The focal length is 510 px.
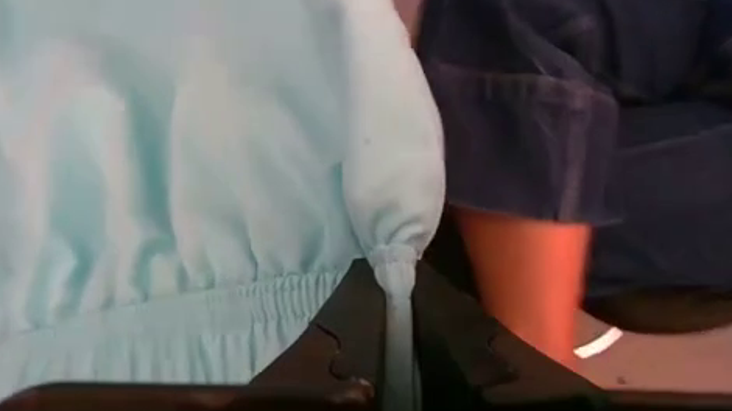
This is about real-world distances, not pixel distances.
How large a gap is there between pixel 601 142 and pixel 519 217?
88 millimetres

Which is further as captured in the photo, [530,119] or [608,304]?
[608,304]

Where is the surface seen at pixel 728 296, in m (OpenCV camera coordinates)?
(0.391, 0.098, 0.574)

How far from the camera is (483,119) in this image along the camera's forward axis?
41.0 centimetres

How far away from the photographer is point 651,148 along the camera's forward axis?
50.0 centimetres

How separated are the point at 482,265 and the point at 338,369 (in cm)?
37.4

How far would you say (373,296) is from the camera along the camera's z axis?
0.282 feet

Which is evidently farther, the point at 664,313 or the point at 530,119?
the point at 664,313

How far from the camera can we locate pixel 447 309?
8.1 cm

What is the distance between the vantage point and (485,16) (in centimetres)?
41.1

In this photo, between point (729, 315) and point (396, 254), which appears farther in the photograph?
point (729, 315)

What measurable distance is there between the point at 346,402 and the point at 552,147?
39.1 centimetres

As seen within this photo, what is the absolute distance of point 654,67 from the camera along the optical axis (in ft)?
1.793

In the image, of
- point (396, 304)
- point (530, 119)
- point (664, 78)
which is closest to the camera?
point (396, 304)

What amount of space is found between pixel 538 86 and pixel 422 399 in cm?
36.1

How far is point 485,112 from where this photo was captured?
41.0cm

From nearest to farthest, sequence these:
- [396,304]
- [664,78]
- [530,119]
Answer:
[396,304] < [530,119] < [664,78]

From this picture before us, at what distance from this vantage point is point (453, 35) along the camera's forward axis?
42.3cm

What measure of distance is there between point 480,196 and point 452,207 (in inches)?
1.27

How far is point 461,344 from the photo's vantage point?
0.227 feet

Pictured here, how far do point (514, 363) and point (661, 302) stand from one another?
1.930ft

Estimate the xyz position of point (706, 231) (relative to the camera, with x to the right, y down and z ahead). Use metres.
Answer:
(0.330, 0.025, 0.513)

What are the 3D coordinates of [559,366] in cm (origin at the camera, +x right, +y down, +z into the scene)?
(2.4, 2.0, 6.5)
